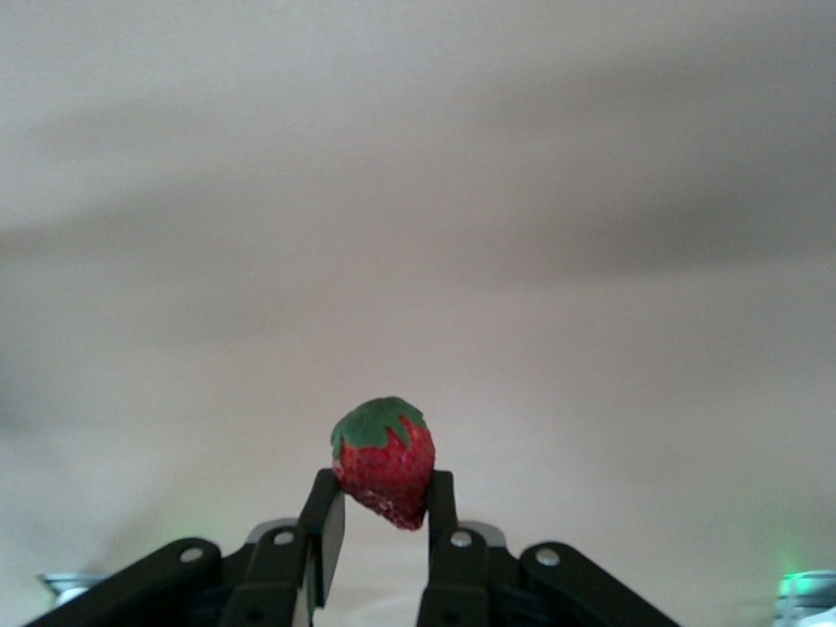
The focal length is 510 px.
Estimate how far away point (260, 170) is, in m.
0.383
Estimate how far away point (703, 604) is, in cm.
58.8
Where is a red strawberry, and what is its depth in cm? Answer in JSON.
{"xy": [384, 451], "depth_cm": 14.0}
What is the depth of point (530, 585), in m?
0.105
